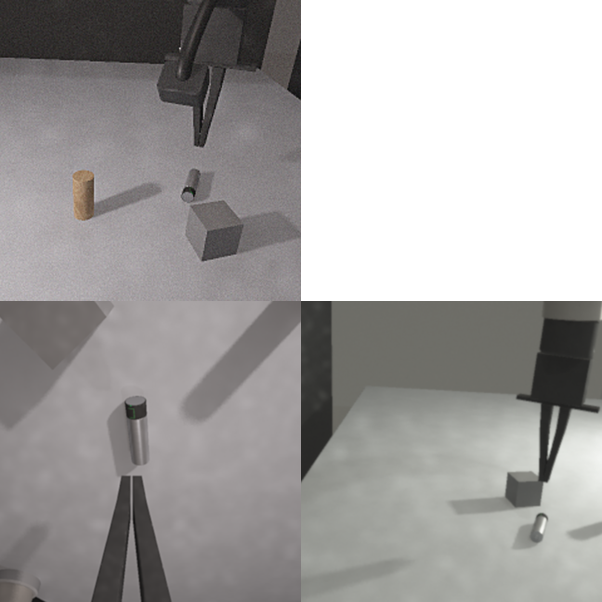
**Question:** Estimate the distance between the camera and the block @ (50, 311). Tell me briefly.
**Answer:** Looks like 12 cm.

**Question:** which one is more distant point (36, 529) or the battery @ (138, 429)
Tell me briefly.
**Answer:** Point (36, 529) is deeper.

**Question:** Is it point (226, 409) or point (74, 311) that's farther from the camera? Tell me briefly.
**Answer:** Point (226, 409), it's more distant.

**Question:** Along the viewing direction, how far away is point (267, 459)? Tell me briefly.
**Answer:** Around 25 cm.

